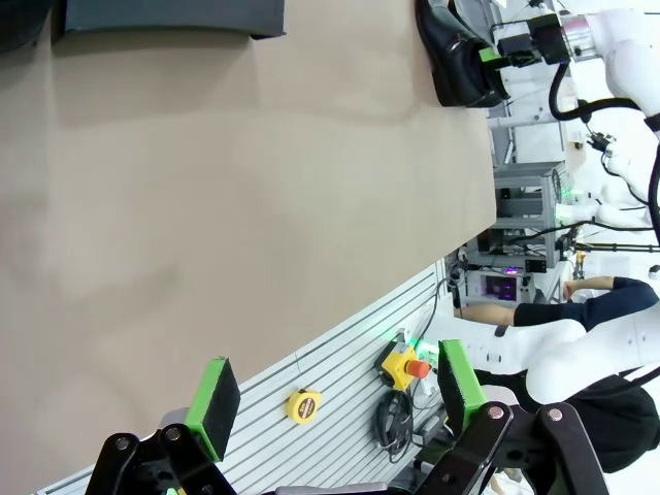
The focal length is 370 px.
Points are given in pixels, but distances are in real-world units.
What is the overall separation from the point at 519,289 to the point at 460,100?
2.384 m

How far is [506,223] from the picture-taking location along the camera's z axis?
2452 mm

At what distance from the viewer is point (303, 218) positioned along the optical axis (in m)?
0.444

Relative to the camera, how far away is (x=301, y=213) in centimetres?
44.1

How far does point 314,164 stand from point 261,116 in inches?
3.64

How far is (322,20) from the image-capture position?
442mm

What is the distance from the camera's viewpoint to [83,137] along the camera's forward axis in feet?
0.851

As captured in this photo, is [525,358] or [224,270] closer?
[224,270]

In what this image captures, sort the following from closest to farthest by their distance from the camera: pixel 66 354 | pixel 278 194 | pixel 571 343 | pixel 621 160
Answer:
pixel 66 354 < pixel 278 194 < pixel 571 343 < pixel 621 160

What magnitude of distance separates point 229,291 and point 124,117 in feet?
0.662

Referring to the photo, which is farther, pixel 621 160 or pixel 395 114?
pixel 621 160

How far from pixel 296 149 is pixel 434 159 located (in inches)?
13.07

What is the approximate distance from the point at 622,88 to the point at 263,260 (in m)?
0.595

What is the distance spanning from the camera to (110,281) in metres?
0.288

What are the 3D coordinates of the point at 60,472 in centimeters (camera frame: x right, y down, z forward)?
(-25.3, 20.5, 24.0)

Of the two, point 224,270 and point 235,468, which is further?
point 235,468

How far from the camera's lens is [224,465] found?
0.529 m

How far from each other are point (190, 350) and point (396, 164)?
408 mm

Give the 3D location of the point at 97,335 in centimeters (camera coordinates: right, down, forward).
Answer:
(-20.4, 7.2, 27.9)

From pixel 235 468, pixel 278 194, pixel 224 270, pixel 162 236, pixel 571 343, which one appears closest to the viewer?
pixel 162 236

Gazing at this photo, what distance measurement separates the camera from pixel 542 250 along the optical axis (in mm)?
2457

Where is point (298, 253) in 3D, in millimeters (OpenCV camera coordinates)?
(-38, -1, 441)

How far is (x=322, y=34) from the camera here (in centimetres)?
44.4
